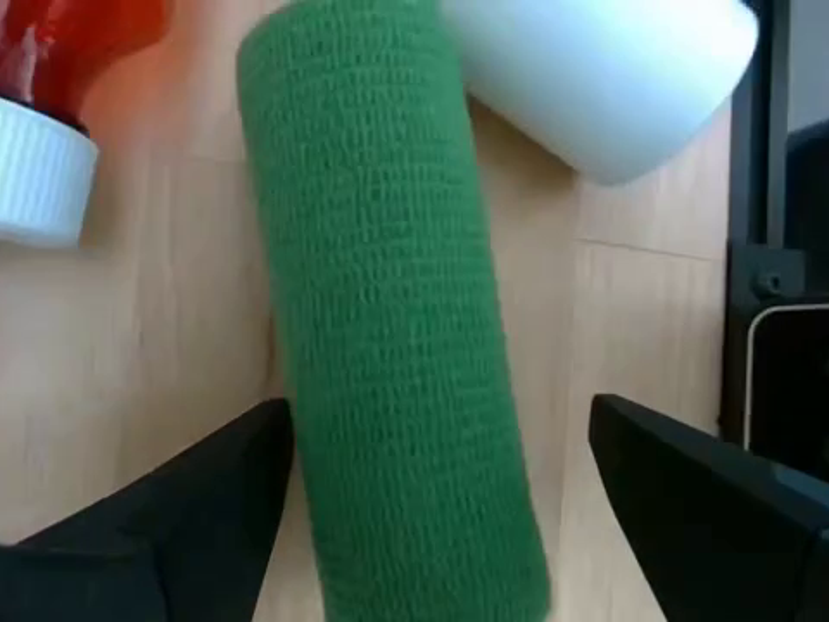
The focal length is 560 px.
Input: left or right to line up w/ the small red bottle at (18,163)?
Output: left
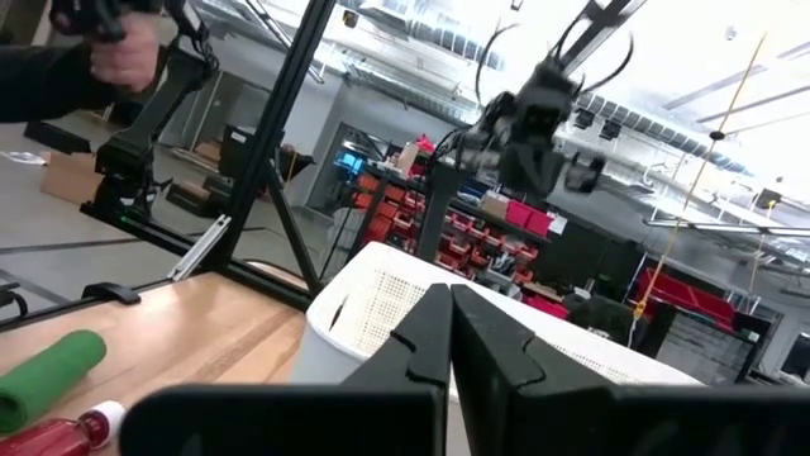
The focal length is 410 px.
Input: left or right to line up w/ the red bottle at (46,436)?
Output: left
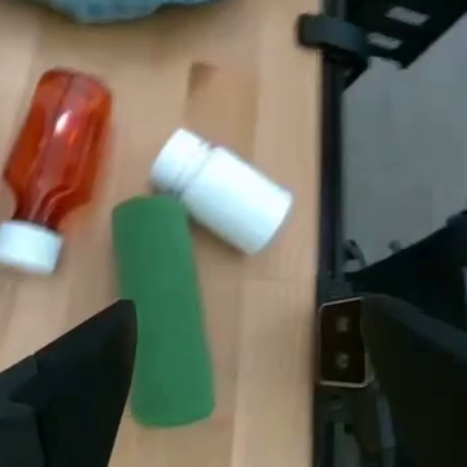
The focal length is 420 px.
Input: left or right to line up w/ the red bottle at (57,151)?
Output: left
